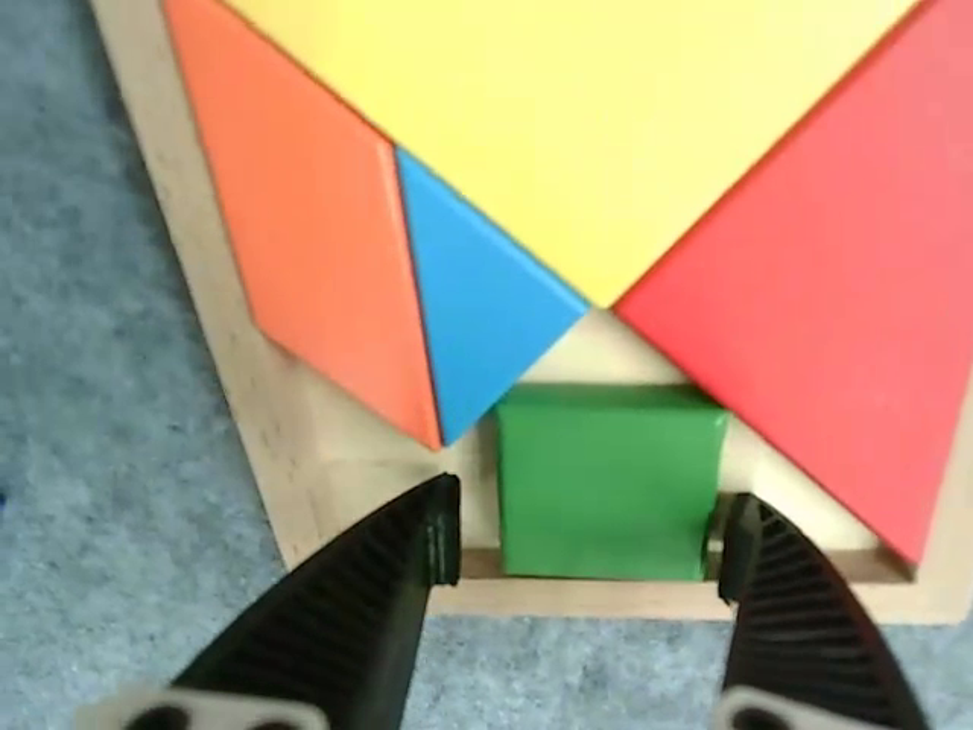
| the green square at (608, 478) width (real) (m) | 0.03 |
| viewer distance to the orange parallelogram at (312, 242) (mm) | 94 |
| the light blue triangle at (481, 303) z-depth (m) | 0.10 |
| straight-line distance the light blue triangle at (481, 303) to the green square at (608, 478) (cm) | 3 |
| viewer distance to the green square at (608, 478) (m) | 0.11 |
